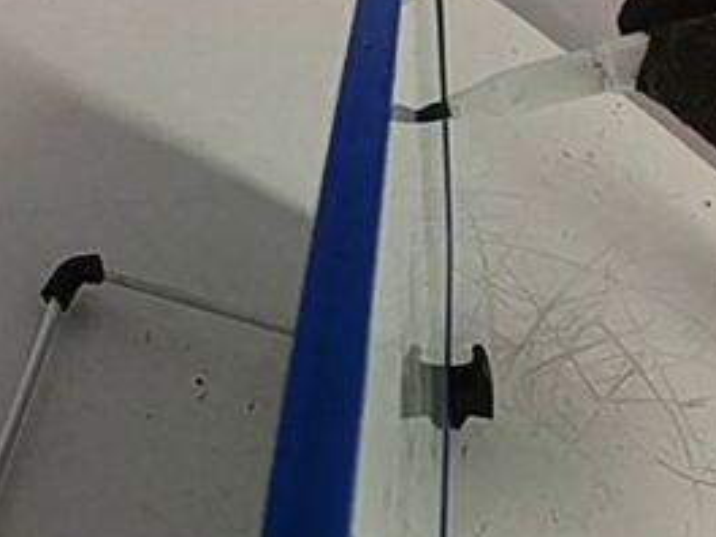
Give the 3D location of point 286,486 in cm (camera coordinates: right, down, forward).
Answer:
(-0.5, 1.6, 6.6)

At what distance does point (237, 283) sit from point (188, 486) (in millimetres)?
101

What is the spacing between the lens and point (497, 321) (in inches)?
16.89

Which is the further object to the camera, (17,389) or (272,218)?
(272,218)

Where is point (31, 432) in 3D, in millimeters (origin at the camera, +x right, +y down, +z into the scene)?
(-105, 51, 281)

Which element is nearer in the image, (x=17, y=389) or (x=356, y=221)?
(x=356, y=221)

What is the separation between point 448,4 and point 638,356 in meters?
0.324

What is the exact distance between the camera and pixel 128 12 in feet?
1.560

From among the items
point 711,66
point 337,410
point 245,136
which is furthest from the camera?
point 245,136

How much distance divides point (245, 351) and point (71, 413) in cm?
7.6

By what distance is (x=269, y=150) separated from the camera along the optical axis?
44.3 centimetres

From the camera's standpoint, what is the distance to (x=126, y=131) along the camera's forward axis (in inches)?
15.96

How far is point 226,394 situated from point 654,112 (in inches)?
19.70

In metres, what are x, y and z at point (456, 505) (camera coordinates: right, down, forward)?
(0.038, 0.089, 0.340)

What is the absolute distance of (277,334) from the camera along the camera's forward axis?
358 mm

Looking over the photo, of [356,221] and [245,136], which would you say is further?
[245,136]

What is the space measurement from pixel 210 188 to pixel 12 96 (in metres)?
0.099

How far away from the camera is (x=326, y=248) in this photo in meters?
0.083

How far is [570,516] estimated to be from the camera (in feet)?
1.188

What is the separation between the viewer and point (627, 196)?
0.586 m

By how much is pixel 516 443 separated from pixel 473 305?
0.077 meters

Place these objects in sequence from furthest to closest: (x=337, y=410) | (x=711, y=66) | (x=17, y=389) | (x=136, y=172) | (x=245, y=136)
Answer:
(x=245, y=136)
(x=136, y=172)
(x=17, y=389)
(x=711, y=66)
(x=337, y=410)

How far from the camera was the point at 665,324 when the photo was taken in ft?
1.642
